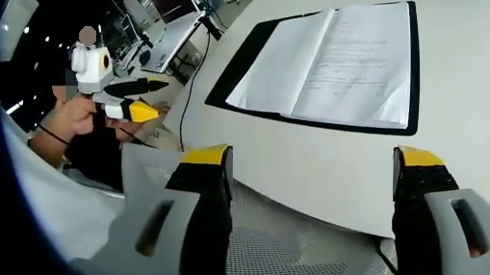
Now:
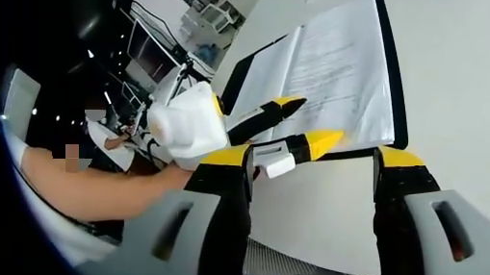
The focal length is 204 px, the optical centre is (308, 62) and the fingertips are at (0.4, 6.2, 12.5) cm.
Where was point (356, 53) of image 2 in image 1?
[387, 50]
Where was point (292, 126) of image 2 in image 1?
[318, 94]
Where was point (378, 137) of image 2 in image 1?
[397, 121]
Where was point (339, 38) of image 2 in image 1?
[373, 33]
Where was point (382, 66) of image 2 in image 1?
[407, 68]
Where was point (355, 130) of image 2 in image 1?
[377, 110]
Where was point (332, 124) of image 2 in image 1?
[358, 102]
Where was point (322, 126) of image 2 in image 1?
[348, 101]
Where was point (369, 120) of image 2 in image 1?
[390, 106]
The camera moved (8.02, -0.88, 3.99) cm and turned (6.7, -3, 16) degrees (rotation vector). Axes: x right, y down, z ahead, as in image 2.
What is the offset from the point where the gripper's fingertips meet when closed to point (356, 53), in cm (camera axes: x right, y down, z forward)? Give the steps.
In image 1: (387, 50)
Lens distortion: too large to triangulate
Estimated depth ≈ 29.8 cm
Right of the camera ≈ 7.2 cm
Down from the camera ≈ -1.3 cm
Offset = (right, down, depth) − fingertips = (7.2, -1.3, 29.8) − (0.4, 6.2, 12.5) = (6.8, -7.5, 17.3) cm
Between the fingers? no
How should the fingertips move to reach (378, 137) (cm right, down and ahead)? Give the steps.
In image 1: (397, 121)
Lens distortion: too large to triangulate
Estimated depth ≈ 19.2 cm
Right of the camera ≈ 7.3 cm
Down from the camera ≈ 7.9 cm
Offset = (right, down, depth) − fingertips = (7.3, 7.9, 19.2) − (0.4, 6.2, 12.5) = (6.9, 1.7, 6.7) cm
Between the fingers? no
